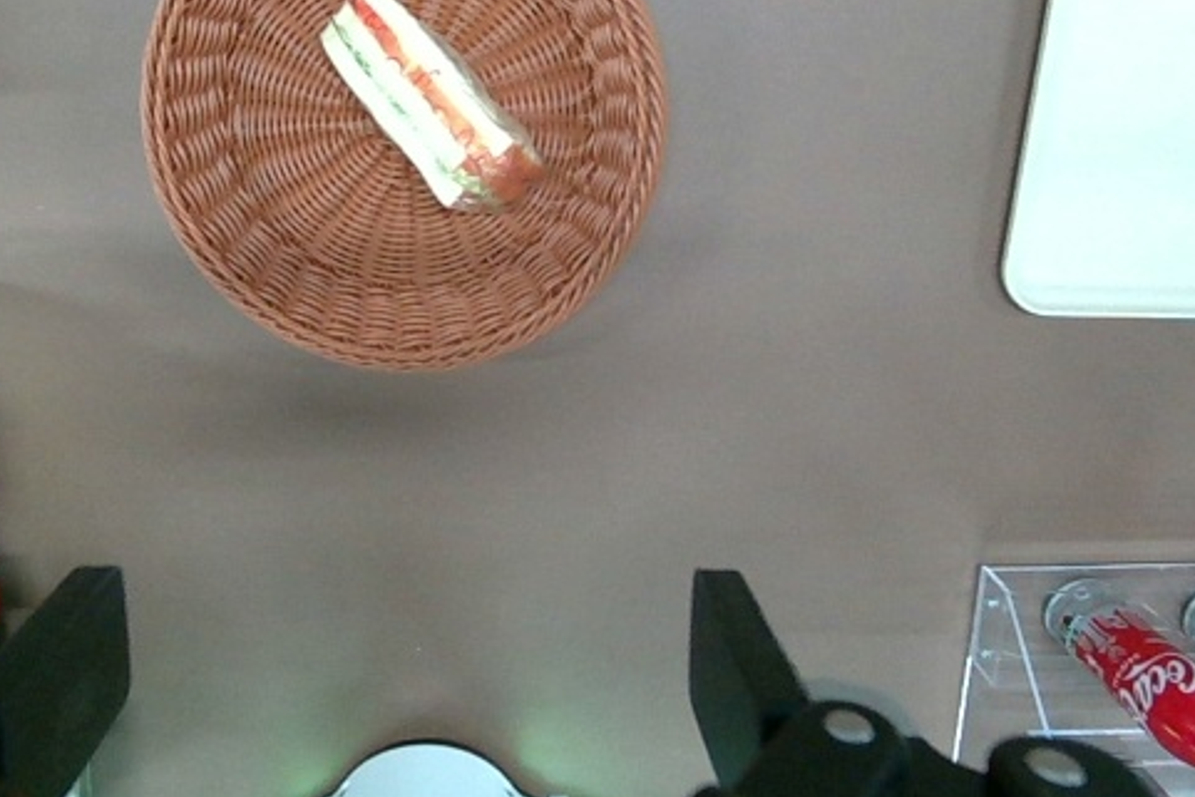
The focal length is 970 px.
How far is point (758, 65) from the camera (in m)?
0.584
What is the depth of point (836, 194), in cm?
60.6
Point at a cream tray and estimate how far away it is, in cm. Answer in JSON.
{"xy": [1156, 90], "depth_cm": 58.5}
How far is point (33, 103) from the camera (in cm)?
58.7
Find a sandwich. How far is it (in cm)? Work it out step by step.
Location: (428, 95)
Endpoints: (388, 136), (464, 68)
Apparent span = √((464 - 388)² + (136 - 68)²) = 102 px
True span ≈ 5.2 cm
Distance = focal length · true span / apparent span = 970 · 5.2 / 102 = 49.5 cm
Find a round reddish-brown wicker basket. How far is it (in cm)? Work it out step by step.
Location: (262, 165)
Endpoints: (142, 105), (667, 105)
Apparent span = 667 - 142 = 525 px
True span ≈ 29.1 cm
Distance = focal length · true span / apparent span = 970 · 29.1 / 525 = 53.8 cm
